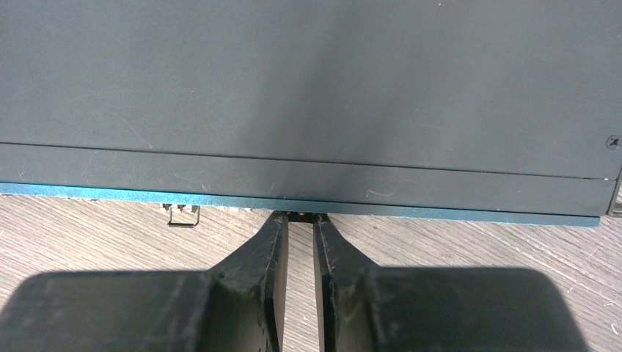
Operator: Which one's nearer, the surface at x=342, y=270 or the surface at x=213, y=159? Format: JSON
Robot: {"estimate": "surface at x=342, y=270"}
Operator: From this vantage point, how far off is the surface at x=390, y=126? (in cm) No need to be exact. Format: JSON
Robot: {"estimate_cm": 12}
Operator: Looking at this photo, what's the depth of the surface at x=442, y=112? (in cm) No need to be exact. Format: JSON
Robot: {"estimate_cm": 12}
Operator: How far into the scene is the surface at x=406, y=146, counting from the camera? (in cm) No need to be exact. Format: JSON
Robot: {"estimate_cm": 12}
Operator: What depth would a depth sensor at the camera report for the surface at x=423, y=173? (in cm) No need to be exact. Format: JSON
Robot: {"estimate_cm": 12}
Operator: Based on this photo, what's the distance between the surface at x=423, y=173 and the surface at x=390, y=126? (in cm) No need to be exact. Format: JSON
Robot: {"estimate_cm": 2}
Operator: Tell me how far into the scene the surface at x=430, y=28 sits, measured from the camera. (in cm) No need to be exact. Format: JSON
Robot: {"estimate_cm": 11}
